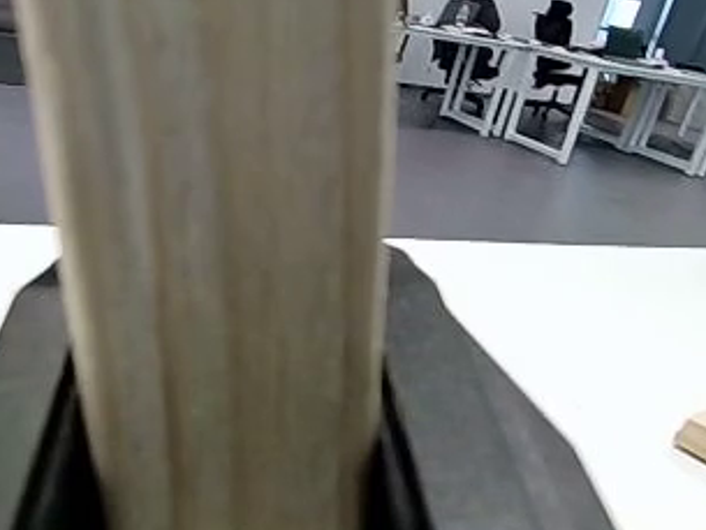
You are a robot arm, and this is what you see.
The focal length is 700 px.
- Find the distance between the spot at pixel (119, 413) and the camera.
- around 5.7 centimeters
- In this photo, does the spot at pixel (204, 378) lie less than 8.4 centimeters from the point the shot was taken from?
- yes
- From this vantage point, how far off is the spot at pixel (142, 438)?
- around 5.8 centimeters
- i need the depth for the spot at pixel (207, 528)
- around 6.2 centimeters
